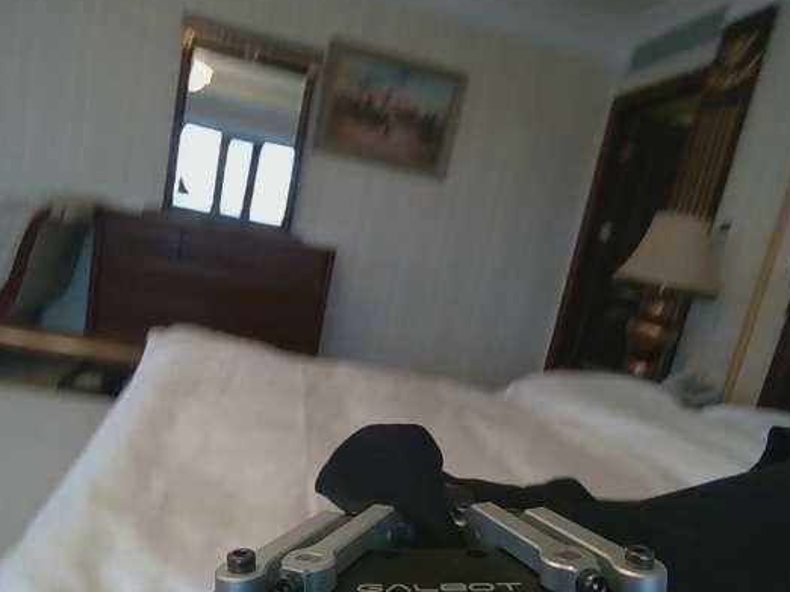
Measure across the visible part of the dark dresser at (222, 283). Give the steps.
Real size: about 112.9 cm
Edges: (92, 272), (327, 293)
Size in pixels = sqrt((327 - 92)^2 + (293 - 272)^2) = 236 px
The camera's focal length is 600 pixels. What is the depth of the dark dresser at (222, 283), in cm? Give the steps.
Depth = focal length * real size / size in pixels = 600 * 112.9 / 236 = 287.0 cm
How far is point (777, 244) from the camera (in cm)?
228.2
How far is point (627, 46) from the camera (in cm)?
351.6
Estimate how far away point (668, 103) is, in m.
3.137
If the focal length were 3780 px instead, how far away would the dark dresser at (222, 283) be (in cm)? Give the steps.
Depth = focal length * real size / size in pixels = 3780 * 112.9 / 236 = 1808.3 cm
